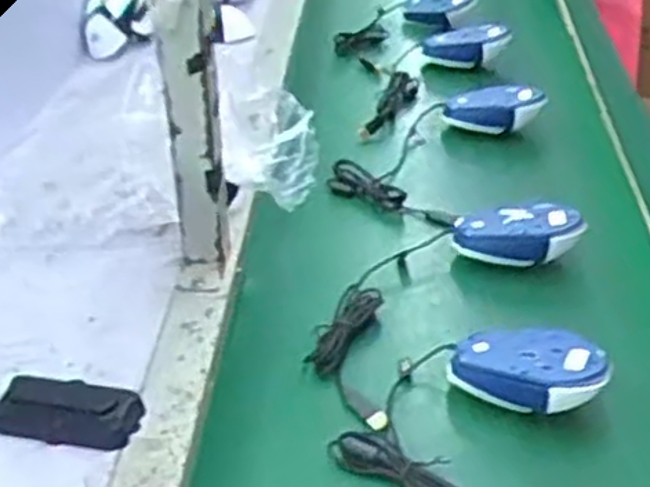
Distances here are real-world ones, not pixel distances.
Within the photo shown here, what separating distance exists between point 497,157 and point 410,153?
10.4cm

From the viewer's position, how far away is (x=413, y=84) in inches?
44.71

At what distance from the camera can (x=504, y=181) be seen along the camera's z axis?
3.451ft

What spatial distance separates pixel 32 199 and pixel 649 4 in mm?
1853

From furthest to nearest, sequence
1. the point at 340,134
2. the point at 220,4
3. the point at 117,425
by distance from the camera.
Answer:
the point at 220,4, the point at 340,134, the point at 117,425

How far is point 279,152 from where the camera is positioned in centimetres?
94.5

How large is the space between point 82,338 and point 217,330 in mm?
110

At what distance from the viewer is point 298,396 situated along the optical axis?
755mm

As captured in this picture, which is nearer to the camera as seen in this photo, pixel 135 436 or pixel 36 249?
pixel 135 436

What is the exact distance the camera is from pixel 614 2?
2.12 m

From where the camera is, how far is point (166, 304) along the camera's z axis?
31.17 inches

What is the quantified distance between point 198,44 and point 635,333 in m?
0.44

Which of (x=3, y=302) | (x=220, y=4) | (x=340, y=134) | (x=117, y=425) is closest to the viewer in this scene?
(x=117, y=425)

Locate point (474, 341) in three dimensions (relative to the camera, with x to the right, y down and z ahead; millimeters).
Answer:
(117, 77, 711)

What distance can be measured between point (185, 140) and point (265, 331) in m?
0.18

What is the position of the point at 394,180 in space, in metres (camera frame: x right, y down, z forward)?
(0.076, -0.070, 1.004)

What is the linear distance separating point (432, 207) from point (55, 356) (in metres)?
0.39

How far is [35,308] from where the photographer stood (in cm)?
77.6

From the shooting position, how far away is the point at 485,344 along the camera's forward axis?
0.70m

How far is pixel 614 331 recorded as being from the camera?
789mm

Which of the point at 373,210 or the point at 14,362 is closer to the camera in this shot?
the point at 14,362

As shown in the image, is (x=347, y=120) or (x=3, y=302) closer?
(x=3, y=302)

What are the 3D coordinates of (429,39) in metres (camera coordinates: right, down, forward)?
(0.139, -0.271, 1.205)
